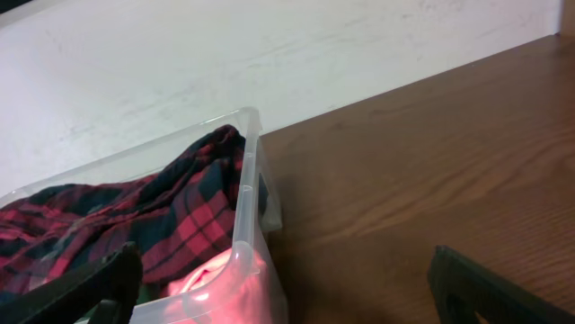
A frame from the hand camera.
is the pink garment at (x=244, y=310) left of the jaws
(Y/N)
Y
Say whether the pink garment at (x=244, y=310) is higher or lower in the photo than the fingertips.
lower
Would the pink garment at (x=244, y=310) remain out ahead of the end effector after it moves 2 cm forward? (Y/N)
Y
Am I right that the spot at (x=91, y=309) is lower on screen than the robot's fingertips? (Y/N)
Y
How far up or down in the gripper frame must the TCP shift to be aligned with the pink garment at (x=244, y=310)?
down 8.4 cm
